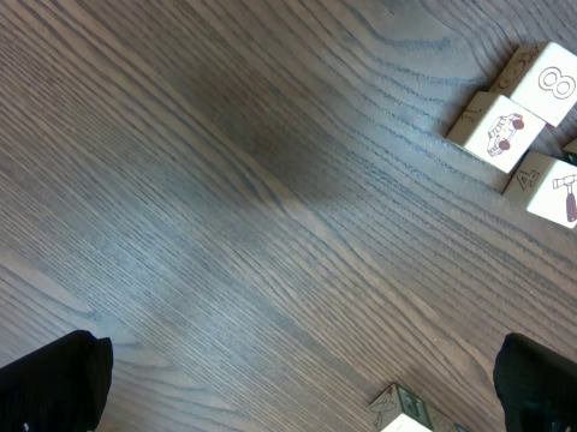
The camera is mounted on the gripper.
Question: Tell me: the spot at (70, 192) or the spot at (427, 40), which is nearer the camera?
Answer: the spot at (427, 40)

Question: Tell me which of the spot at (546, 396) and the spot at (414, 277) is more distant from the lens.
Answer: the spot at (414, 277)

Question: Report the depth value at the spot at (65, 186). Give it in centimeters. A rough figure will do. Don't use digits.
Answer: twenty-five centimetres

Question: Measure the spot at (427, 40) to the spot at (70, 192), straight line. Give it in centimeters. A rough figure will do. Don't use digits.
Answer: twenty-three centimetres

Question: Give me the range from the camera to the spot at (148, 55). Give it in centimeters. A rough figure will do. Don't use digits.
Answer: twenty-two centimetres

Question: Find the distance between the spot at (442, 78) and the camera. Give it in centimeters. A rough figure will do. Don't use digits.
Answer: twenty-two centimetres

Question: How far does the spot at (546, 396) sit from the spot at (442, 78)? Give it in centimeters. A rough figure will do. Don't use digits.
Answer: nineteen centimetres

